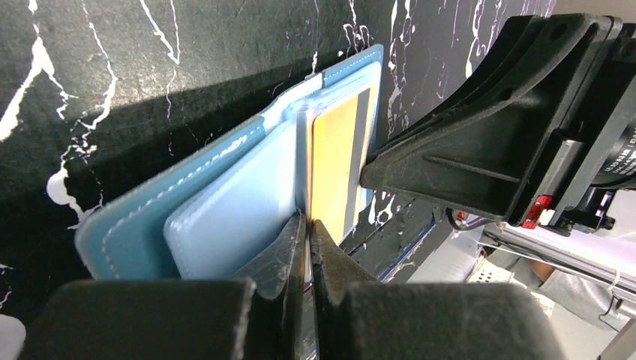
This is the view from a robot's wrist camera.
Tell me how far into the scene the wallet near (134, 225) sits, measured from the camera. 85mm or so.
Which is closer to the camera if you compare the point at (28, 203) and the point at (331, 166)? The point at (28, 203) is the nearer one.
Let me know the depth of the point at (226, 93). Estimated at 113mm.
Could you check if the point at (362, 338) is closer to the camera than 69mm? True or false? true
How far back from the lens is the point at (382, 38)? About 173mm from the camera.
Checking: how far is the point at (409, 148) from my camera right now? Looks like 168mm.
